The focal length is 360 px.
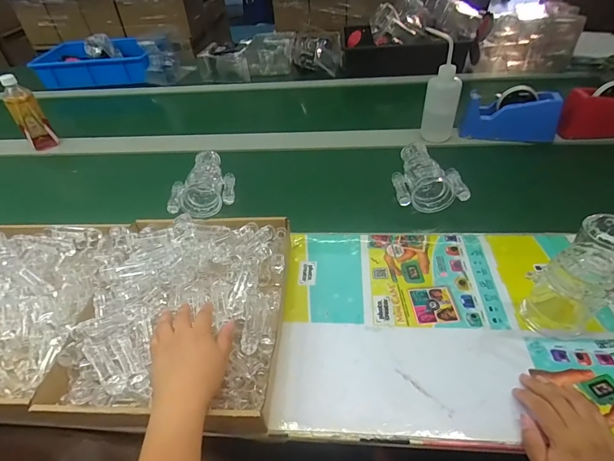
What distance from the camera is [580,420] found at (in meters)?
0.386

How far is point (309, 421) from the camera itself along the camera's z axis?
1.472 feet

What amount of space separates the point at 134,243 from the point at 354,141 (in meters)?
0.629

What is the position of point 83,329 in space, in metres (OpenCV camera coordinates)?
(-0.294, 0.130, 0.477)

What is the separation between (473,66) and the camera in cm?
113.9

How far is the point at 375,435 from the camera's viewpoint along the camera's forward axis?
42.2 centimetres

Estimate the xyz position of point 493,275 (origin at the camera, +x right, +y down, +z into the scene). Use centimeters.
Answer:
(29.2, 7.0, 56.7)

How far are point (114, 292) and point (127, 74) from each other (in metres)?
1.007

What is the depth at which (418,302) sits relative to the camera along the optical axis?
0.549m

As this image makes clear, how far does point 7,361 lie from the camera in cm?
49.5

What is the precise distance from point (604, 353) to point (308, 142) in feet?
2.676

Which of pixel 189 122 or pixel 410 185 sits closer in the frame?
pixel 410 185

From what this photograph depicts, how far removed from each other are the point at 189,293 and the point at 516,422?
0.452 meters

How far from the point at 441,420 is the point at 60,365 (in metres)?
0.468

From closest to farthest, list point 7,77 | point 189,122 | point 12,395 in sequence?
point 12,395 → point 7,77 → point 189,122

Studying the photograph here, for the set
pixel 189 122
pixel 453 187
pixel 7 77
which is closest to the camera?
pixel 453 187

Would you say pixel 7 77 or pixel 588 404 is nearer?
pixel 588 404

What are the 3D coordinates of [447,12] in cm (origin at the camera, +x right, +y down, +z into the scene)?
(41.3, -64.4, 107.0)

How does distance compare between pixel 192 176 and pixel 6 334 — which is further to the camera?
pixel 192 176

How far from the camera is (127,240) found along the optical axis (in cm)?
56.5

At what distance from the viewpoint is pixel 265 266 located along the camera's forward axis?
0.588 metres

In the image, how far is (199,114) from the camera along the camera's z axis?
1279 mm

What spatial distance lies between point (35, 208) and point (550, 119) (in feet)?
4.021
